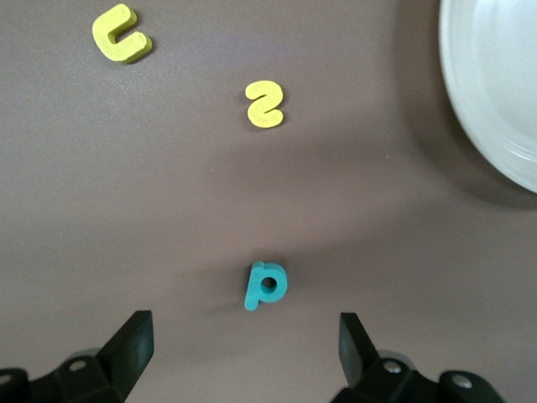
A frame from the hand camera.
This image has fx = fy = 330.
Horizontal alignment with the plate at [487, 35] requires moving which way, left or right? Tell me briefly.
Right.
How far is the plate in front of your fingers, counting only the gripper's forward direction in inches? Tell me briefly.
0.9 in along the approach axis.
in gripper frame, up/down to the plate in inches? Tell me briefly.
Move 5.8 in up.
